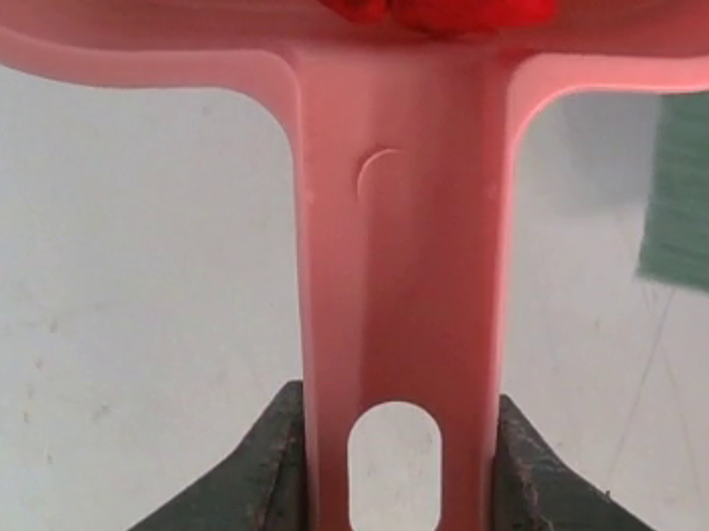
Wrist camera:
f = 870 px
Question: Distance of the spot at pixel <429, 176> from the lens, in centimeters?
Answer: Roughly 10.4cm from the viewpoint.

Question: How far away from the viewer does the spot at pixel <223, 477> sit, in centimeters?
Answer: 10.2cm or so.

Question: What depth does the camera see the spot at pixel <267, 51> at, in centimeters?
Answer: 9.9cm from the camera.

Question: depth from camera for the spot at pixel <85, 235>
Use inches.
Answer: About 17.2in from the camera.

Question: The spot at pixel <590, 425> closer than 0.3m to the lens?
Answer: no

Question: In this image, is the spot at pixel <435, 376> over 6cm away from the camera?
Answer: yes

